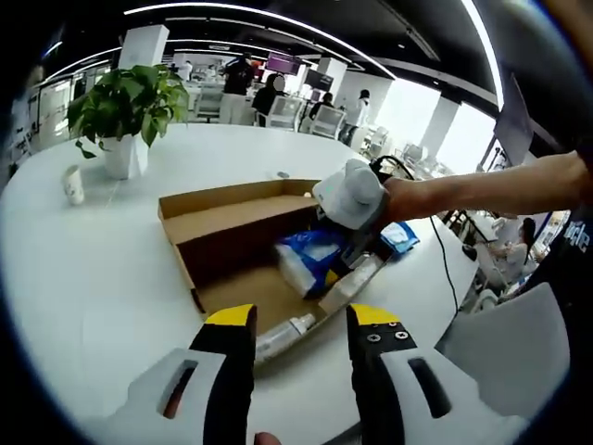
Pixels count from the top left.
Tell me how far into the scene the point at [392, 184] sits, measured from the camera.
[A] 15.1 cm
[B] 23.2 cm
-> [B] 23.2 cm
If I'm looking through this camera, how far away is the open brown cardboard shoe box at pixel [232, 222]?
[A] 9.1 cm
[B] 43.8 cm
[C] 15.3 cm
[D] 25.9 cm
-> [D] 25.9 cm
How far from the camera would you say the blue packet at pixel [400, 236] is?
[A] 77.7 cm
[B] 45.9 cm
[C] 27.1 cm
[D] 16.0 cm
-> [B] 45.9 cm
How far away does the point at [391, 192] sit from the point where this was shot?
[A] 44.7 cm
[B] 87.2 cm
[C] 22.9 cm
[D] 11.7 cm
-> [C] 22.9 cm
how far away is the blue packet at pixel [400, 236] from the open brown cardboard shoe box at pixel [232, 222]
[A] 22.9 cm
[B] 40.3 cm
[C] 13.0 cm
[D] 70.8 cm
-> [B] 40.3 cm
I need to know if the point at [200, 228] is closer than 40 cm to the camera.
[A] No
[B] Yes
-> [B] Yes
